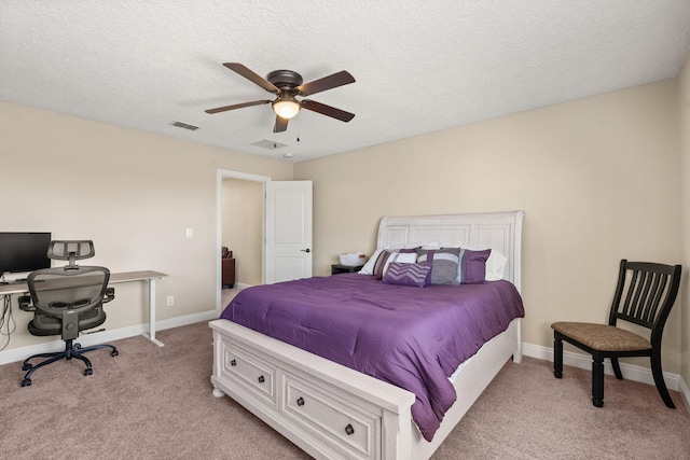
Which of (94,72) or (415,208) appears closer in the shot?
(94,72)

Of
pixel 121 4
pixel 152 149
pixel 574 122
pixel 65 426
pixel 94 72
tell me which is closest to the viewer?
pixel 121 4

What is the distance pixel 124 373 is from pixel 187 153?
9.14 feet

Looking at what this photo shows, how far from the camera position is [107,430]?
80.0 inches

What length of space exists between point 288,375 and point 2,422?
197 centimetres

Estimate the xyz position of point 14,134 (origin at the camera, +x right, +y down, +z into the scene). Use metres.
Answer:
(-3.22, -0.94, 3.11)

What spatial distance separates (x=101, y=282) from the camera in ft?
9.39

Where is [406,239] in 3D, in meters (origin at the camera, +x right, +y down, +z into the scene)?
(0.78, 0.12, 4.01)

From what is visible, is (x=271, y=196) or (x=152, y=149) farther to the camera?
(x=271, y=196)

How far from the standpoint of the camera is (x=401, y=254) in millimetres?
3367

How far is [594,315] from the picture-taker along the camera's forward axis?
9.52ft

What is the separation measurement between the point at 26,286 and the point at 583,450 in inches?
172

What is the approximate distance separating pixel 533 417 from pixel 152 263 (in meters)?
4.26

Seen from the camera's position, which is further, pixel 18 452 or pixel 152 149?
pixel 152 149

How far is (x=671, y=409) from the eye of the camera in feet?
7.31

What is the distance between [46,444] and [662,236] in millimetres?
4589

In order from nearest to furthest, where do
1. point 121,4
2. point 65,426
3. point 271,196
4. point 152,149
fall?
point 121,4
point 65,426
point 152,149
point 271,196

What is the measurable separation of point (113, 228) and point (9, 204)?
2.87ft

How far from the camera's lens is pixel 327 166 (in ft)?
17.1

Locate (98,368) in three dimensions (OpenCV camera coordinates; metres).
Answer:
(-2.25, 1.27, 2.92)

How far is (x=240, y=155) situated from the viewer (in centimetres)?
496

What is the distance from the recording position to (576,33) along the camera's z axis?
78.9 inches

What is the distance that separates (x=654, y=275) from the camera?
250 cm
